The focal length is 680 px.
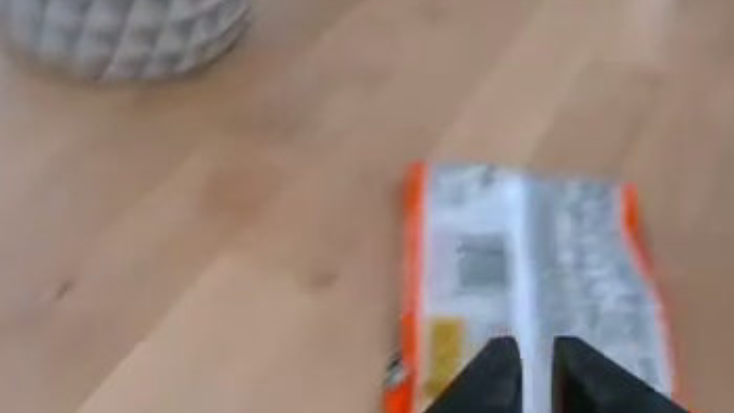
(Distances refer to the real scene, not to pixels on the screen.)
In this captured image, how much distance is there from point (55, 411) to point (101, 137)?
0.453 feet

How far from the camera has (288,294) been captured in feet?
0.941

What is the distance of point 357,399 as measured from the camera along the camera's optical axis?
0.256 m

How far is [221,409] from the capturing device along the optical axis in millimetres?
251

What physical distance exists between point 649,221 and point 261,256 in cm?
19.0

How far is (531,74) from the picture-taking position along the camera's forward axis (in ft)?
1.319

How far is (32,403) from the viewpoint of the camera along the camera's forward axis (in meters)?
0.250

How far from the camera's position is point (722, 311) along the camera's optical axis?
0.964 ft

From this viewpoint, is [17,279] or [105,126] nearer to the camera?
[17,279]

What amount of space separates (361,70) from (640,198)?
0.168m

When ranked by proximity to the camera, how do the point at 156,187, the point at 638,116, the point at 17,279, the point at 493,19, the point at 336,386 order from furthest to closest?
the point at 493,19, the point at 638,116, the point at 156,187, the point at 17,279, the point at 336,386

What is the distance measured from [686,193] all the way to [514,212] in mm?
126

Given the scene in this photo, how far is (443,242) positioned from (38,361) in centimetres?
15.4

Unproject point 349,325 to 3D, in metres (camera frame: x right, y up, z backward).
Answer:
(-0.006, -0.049, -0.278)

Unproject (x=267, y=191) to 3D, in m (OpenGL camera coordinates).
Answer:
(-0.044, 0.006, -0.324)

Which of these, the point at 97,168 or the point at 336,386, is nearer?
the point at 336,386

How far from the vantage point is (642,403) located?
7.4 cm

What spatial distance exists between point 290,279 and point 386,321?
44 mm

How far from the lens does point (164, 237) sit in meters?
0.302

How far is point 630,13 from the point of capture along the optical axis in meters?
0.458

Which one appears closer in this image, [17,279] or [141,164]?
[17,279]

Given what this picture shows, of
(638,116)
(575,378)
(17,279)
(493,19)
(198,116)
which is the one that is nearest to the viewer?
(575,378)

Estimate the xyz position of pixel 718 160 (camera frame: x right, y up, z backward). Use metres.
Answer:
(0.200, 0.027, -0.365)
